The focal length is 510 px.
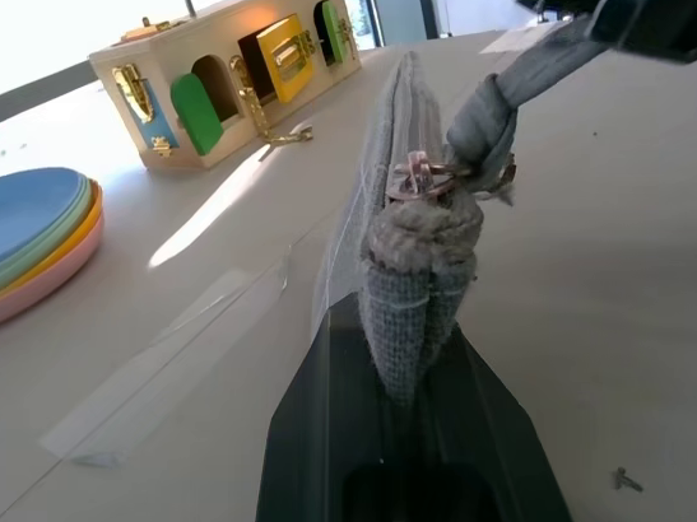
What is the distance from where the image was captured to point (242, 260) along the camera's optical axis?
13.54 inches

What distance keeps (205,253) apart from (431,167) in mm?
313

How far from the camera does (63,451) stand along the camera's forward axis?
0.24 metres

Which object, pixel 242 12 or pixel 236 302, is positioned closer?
pixel 236 302

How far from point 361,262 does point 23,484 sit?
246 mm

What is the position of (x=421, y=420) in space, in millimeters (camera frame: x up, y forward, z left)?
(-20, 63, -9)

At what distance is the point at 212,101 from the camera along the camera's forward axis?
52.8cm

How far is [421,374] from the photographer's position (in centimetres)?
6.7

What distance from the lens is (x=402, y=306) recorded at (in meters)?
0.06

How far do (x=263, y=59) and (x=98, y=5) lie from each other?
0.39 meters

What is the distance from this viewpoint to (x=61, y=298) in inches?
14.39

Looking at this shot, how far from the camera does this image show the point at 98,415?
25.1cm

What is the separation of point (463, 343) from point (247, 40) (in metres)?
0.53

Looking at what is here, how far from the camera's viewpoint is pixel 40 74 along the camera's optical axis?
2.266 ft

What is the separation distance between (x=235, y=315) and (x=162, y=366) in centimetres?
4.9

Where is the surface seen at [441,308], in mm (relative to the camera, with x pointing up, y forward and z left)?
(-6, 64, -12)

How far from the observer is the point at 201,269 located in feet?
1.14

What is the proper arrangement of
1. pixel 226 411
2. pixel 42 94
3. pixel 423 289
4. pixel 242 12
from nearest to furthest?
pixel 423 289
pixel 226 411
pixel 242 12
pixel 42 94

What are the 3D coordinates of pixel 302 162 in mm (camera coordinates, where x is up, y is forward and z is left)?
(89, 458, 41)

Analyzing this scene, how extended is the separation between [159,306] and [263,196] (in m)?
0.14

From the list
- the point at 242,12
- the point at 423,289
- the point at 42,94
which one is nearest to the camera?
the point at 423,289

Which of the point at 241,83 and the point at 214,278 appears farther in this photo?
the point at 241,83

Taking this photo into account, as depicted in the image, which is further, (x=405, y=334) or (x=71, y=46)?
(x=71, y=46)
